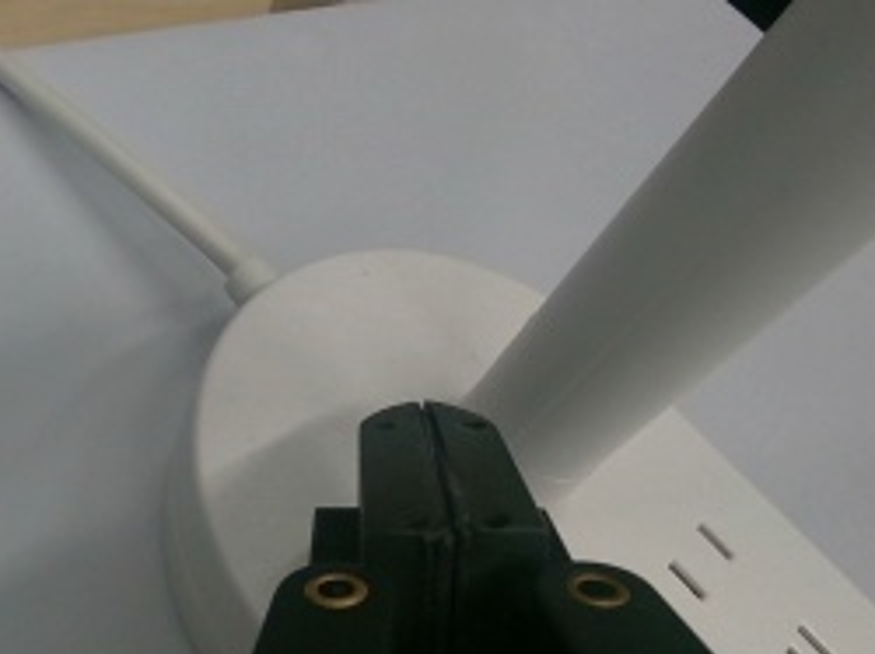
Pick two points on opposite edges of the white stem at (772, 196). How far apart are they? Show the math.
Real span ≈ 2.1 cm
Opposite edges: (703, 112), (832, 269)
Apparent span = √((832 − 703)² + (269 − 112)²) = 203 px
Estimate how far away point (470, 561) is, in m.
0.074
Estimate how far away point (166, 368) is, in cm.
15.3
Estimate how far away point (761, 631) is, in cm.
13.0
